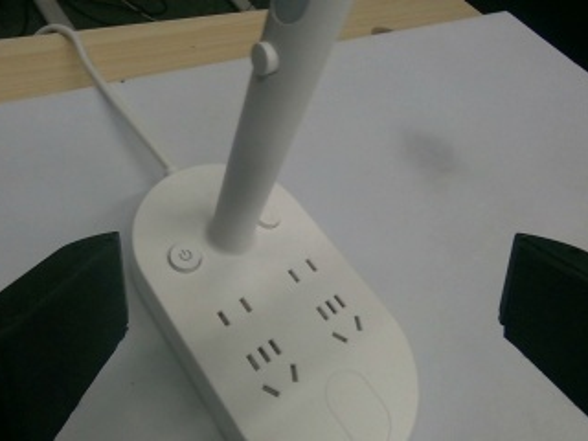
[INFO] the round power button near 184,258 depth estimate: 0.193 metres
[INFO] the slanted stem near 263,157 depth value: 0.151 metres
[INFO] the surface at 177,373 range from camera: 0.195 metres
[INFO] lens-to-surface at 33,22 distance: 1.264 metres
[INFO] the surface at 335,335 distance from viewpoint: 0.197 metres
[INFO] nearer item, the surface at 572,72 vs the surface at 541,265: the surface at 541,265
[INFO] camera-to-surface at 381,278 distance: 0.267 metres
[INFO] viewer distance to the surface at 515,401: 0.247 metres
